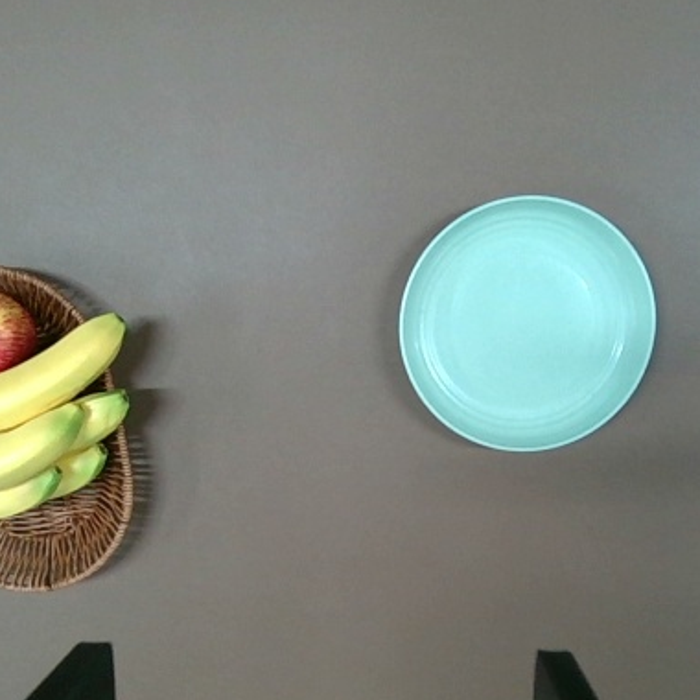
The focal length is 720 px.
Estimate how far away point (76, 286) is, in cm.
59.6
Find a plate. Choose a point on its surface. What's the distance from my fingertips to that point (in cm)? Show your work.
Where the fingertips would meet: at (325, 690), depth ≈ 16.4 cm
Plate: at (525, 328), depth ≈ 57.7 cm
Forward = object depth − fingertip depth = 57.7 − 16.4 = 41.3 cm
Right of the fingertips ≈ 13.6 cm
Down from the fingertips ≈ -13.6 cm
Total distance = √(forward² + right² + down²) = √(41.3² + 13.6² + (-13.6)²) = 45.6 cm
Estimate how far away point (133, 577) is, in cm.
64.7
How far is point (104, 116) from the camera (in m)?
0.568
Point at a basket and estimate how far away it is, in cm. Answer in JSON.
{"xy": [43, 549], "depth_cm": 63.2}
